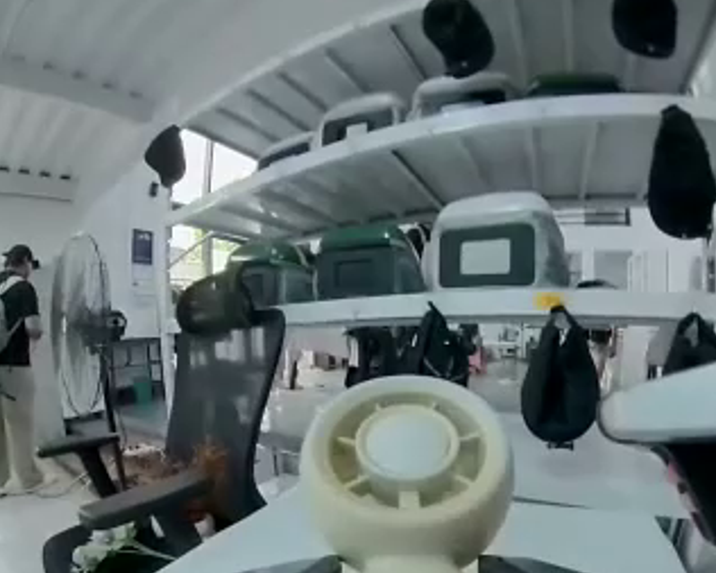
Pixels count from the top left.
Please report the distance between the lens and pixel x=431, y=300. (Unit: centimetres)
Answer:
about 73.9 centimetres
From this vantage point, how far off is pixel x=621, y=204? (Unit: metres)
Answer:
about 1.058 metres
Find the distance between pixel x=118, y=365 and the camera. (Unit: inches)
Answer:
about 143.8 inches
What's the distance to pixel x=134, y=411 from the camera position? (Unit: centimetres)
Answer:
about 323.3 centimetres
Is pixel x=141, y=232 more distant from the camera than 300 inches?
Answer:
no
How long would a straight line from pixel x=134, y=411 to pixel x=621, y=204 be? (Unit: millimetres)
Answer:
about 4281 millimetres
